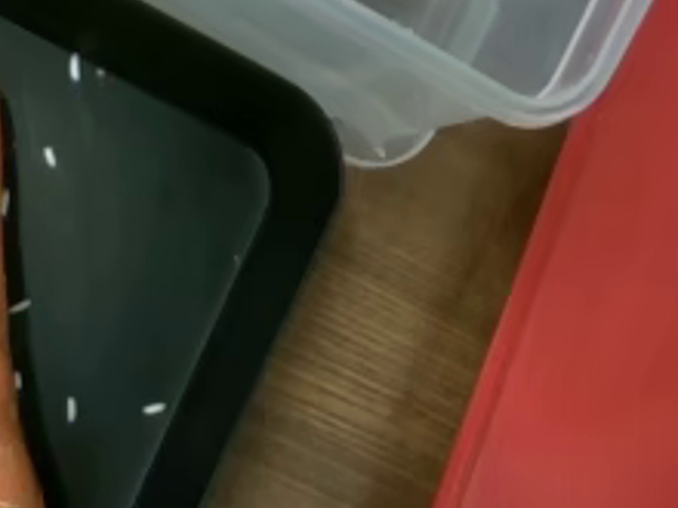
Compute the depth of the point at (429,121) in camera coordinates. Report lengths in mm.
272 mm.
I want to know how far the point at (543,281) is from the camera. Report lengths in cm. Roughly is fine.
33 cm.
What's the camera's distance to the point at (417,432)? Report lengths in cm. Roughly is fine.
32 cm.
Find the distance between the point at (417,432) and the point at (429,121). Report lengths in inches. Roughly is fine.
4 in.
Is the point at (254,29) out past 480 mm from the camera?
No.
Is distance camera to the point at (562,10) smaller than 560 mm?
Yes.
